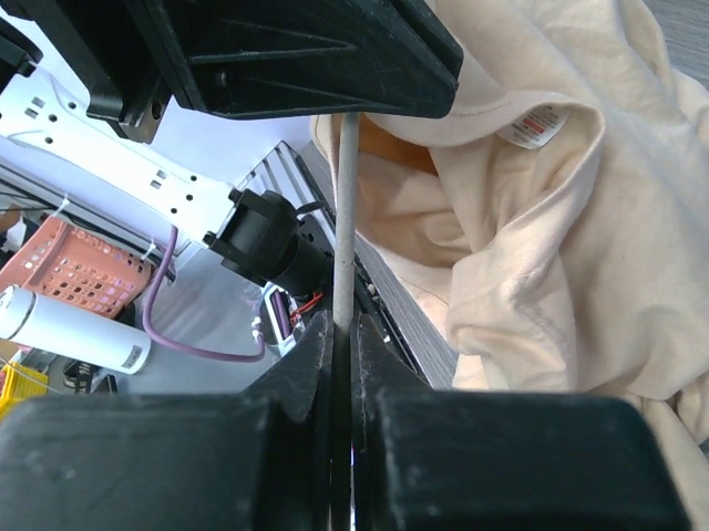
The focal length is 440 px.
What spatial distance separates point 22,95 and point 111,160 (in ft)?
0.246

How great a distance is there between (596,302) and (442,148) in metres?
0.111

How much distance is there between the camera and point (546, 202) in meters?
0.177

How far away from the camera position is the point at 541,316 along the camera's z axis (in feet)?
0.621

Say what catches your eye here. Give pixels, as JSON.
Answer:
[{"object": "thin curved hanger", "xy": [343, 222]}]

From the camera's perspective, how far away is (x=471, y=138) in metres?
0.182

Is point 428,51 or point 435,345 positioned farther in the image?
point 435,345

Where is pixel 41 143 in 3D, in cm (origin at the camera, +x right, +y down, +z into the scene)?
(-24.7, -10.2, 34.6)

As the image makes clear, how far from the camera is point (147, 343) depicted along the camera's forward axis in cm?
69.3

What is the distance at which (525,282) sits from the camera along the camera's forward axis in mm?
183

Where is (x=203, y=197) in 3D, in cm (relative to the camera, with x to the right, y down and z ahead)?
(-13.2, -6.7, 39.5)

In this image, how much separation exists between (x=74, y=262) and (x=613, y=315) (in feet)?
2.500

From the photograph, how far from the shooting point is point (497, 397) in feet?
0.112

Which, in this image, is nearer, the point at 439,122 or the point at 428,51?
the point at 428,51

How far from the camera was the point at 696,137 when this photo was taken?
0.834ft

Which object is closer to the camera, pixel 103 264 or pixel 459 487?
pixel 459 487

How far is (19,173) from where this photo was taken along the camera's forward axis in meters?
0.608

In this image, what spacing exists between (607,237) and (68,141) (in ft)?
1.284
